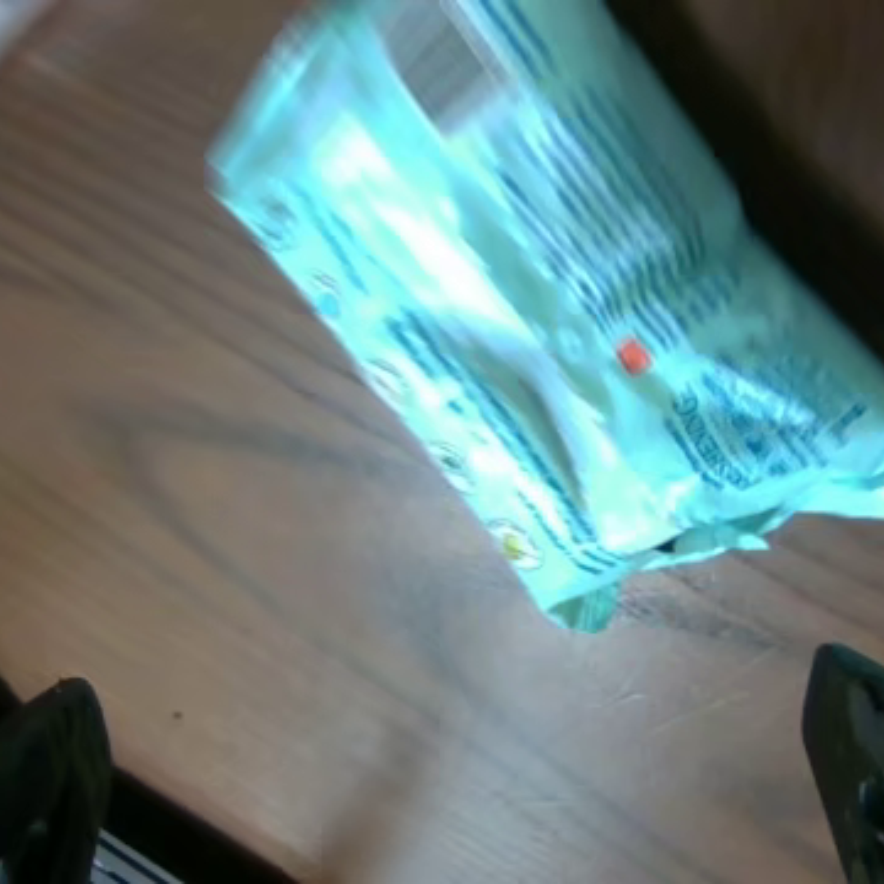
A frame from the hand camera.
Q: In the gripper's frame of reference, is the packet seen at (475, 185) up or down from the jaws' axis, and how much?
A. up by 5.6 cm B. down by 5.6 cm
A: A
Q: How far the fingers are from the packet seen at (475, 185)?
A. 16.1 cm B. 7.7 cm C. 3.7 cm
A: B
